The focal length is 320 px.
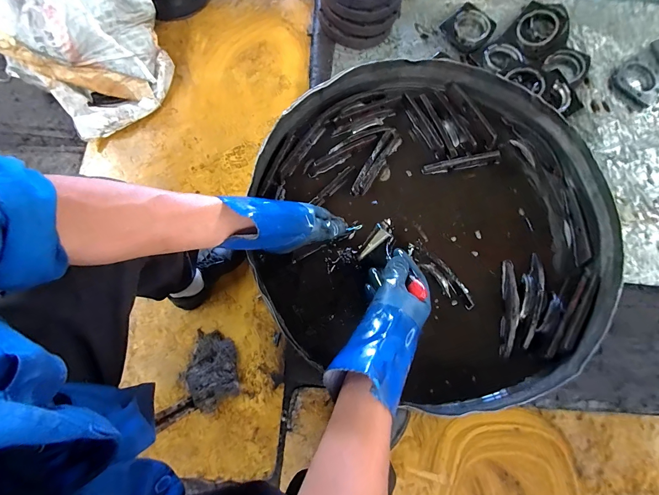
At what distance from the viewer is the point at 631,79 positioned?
1.006 meters

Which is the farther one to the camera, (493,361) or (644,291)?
(644,291)

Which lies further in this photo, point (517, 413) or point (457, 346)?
point (517, 413)

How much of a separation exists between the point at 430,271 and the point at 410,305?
5.84 inches

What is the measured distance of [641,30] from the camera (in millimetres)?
1029

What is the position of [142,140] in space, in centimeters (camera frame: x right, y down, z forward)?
(-58.5, -33.3, 98.7)

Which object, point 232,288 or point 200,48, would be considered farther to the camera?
point 200,48

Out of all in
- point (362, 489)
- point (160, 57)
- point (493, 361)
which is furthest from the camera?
point (160, 57)

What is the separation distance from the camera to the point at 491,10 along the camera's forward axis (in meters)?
1.072

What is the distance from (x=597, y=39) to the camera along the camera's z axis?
40.91 inches

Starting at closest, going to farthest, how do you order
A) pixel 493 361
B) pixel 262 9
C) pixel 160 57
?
pixel 493 361
pixel 160 57
pixel 262 9

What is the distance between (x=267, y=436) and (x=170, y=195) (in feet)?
2.147

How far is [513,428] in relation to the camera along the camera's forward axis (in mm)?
791

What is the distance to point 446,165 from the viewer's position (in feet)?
1.838

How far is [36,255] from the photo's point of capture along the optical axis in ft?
0.955

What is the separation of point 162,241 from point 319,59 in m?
0.931

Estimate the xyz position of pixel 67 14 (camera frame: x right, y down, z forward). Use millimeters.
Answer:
(-689, -612, 830)

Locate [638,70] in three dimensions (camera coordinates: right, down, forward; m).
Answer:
(0.985, -0.564, 1.009)

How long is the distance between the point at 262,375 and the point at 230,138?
2.324 feet

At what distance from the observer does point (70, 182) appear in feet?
1.037

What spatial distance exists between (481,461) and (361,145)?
0.798m

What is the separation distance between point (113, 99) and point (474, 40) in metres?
1.175

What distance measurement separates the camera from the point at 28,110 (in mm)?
975
